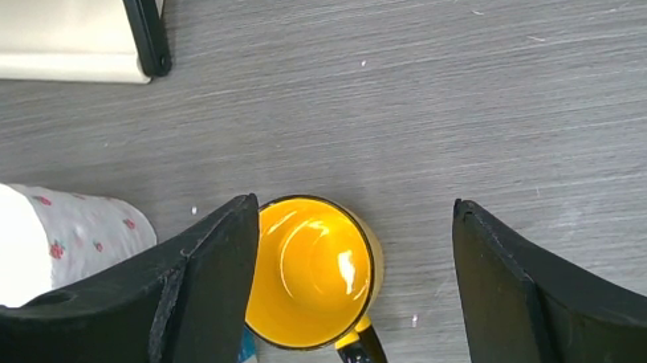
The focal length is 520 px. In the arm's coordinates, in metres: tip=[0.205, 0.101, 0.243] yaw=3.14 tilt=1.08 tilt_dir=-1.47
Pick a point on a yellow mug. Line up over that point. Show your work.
Yellow mug: pixel (321, 259)
Spot straight below the gripper: (415, 240)
Error right in the picture ≈ -0.066 m
Error up in the picture ≈ -0.014 m
Picture right, in the arm's axes = (cos(yaw), sin(yaw)) = (cos(3.14), sin(3.14)) = (-1.000, 0.002)
Picture up, in the arm's axes = (-sin(yaw), cos(yaw)) = (-0.002, -1.000)
Move = error right * picture right + error up * picture up = -0.066 * (-1.000, 0.002) + (-0.014) * (-0.002, -1.000) = (0.066, 0.014) m
Target = tip + move = (0.205, 0.101) + (0.066, 0.014) = (0.271, 0.115) m
Length of the move = sqrt(0.066^2 + 0.014^2) = 0.067 m
Lined up before moving (within 0.02 m)? 0.067 >= 0.02, so no
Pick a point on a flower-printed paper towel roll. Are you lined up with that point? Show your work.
Flower-printed paper towel roll: pixel (13, 244)
Spot straight below the gripper: (415, 240)
Error right in the picture ≈ -0.217 m
Error up in the picture ≈ -0.007 m
Picture right, in the arm's axes = (cos(yaw), sin(yaw)) = (cos(3.14), sin(3.14)) = (-1.000, 0.002)
Picture up, in the arm's axes = (-sin(yaw), cos(yaw)) = (-0.002, -1.000)
Move = error right * picture right + error up * picture up = -0.217 * (-1.000, 0.002) + (-0.007) * (-0.002, -1.000) = (0.217, 0.007) m
Target = tip + move = (0.205, 0.101) + (0.217, 0.007) = (0.422, 0.108) m
Length of the move = sqrt(0.217^2 + 0.007^2) = 0.217 m
Lined up (within 0.02 m)? 0.217 >= 0.02, so no
